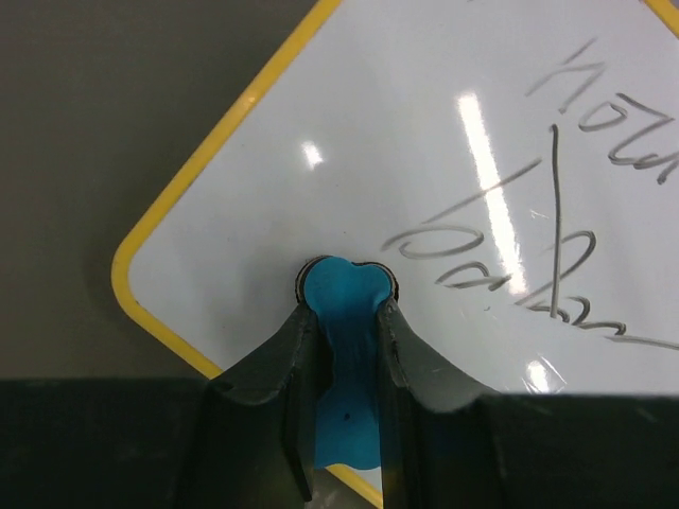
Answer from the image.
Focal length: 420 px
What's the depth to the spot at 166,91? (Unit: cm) 21.1 centimeters from the camera.
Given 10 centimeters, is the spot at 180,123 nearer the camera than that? no
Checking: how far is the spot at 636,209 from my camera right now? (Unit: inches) 6.1 inches, roughly.
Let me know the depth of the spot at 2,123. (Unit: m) Somewhere near 0.175 meters.
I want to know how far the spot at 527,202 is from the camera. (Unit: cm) About 15.4 centimeters.
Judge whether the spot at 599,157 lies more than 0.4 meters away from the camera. no
